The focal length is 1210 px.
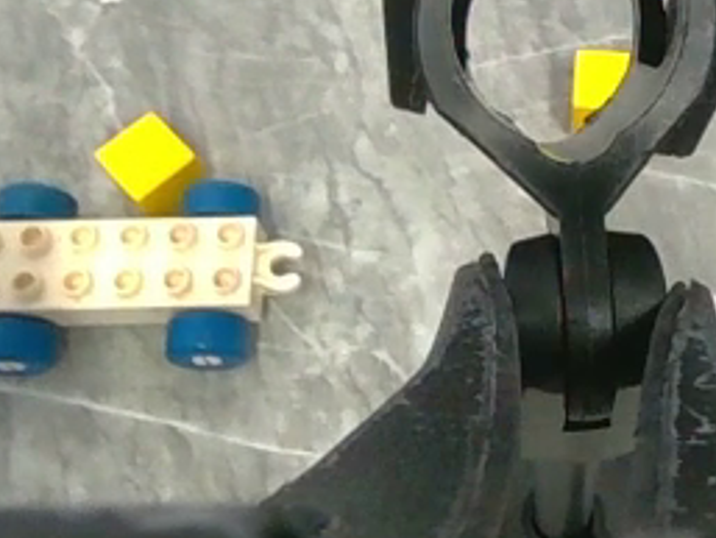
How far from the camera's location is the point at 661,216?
44.2cm

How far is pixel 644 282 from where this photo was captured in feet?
0.444

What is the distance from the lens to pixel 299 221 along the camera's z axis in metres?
0.461

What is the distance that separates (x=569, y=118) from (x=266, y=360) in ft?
0.470

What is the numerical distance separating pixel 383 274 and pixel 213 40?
12.0 cm

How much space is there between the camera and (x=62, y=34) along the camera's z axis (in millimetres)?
502

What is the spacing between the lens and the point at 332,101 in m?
0.477

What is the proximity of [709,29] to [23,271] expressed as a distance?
33.4cm

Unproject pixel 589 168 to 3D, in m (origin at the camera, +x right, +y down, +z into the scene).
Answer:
(0.027, -0.011, 0.138)

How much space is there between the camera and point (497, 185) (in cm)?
45.5

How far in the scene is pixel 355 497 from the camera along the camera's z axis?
0.084 meters

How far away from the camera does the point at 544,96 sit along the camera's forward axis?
0.465 meters

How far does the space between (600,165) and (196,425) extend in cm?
31.9

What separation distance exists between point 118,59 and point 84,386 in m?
0.128

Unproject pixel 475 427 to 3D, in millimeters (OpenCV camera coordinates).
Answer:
(10, 13, 97)

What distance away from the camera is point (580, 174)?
138mm

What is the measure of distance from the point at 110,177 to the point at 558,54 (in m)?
0.174

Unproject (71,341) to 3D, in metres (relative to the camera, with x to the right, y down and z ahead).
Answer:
(-0.095, 0.024, 0.457)
